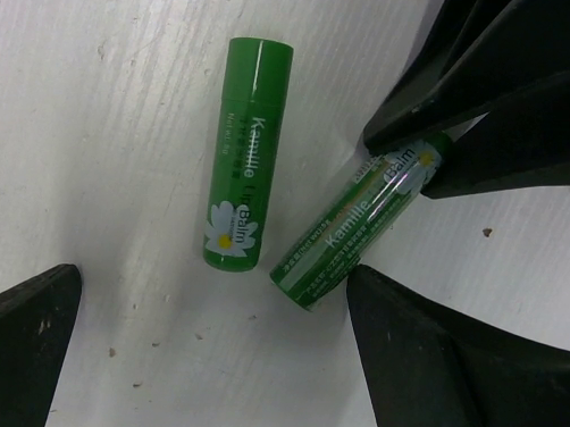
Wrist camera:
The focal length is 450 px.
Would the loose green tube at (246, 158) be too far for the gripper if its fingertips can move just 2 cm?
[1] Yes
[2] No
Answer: [1]
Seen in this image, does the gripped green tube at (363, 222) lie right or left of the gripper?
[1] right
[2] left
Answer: [1]
